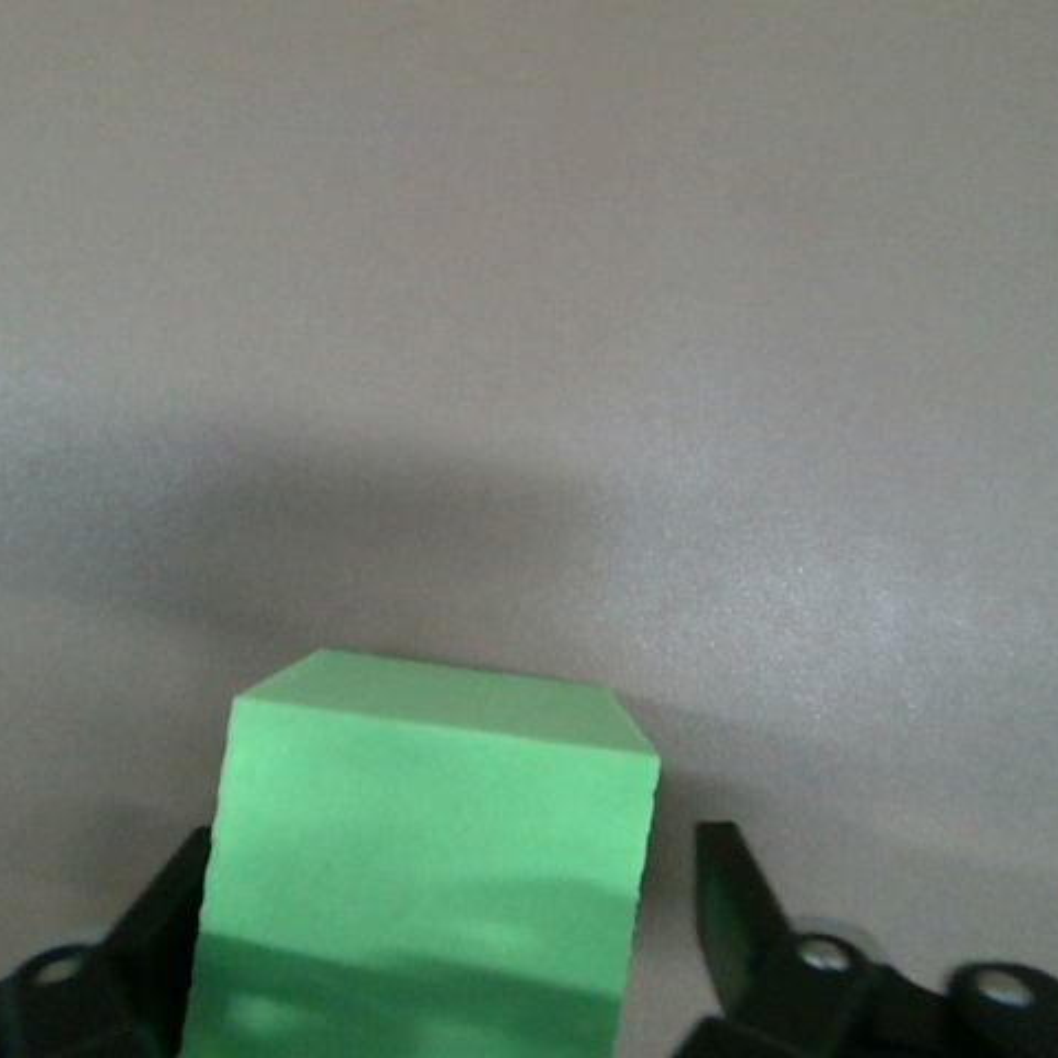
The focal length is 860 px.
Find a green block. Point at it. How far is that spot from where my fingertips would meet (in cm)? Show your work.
Where the fingertips would meet: at (469, 843), depth ~ 16.4 cm
Green block: at (428, 836), depth ~ 11.6 cm
Forward = object depth - fingertip depth = 11.6 - 16.4 = -4.8 cm
Right of the fingertips ~ -0.2 cm
Down from the fingertips ~ -1.8 cm
Distance = sqrt(forward**2 + right**2 + down**2) = sqrt((-4.8)**2 + (-0.2)**2 + (-1.8)**2) = 5.1 cm
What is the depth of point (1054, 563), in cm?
17.9
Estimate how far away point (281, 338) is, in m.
0.18
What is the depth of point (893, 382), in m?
0.18
